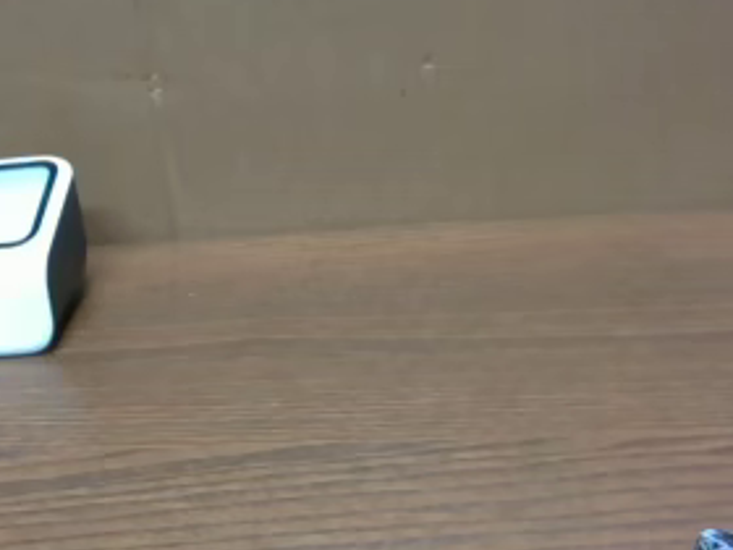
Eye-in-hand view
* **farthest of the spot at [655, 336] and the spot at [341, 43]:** the spot at [341, 43]
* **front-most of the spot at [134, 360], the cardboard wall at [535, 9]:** the spot at [134, 360]
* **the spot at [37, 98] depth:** 59.6 cm
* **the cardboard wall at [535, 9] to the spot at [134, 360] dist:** 33.9 cm
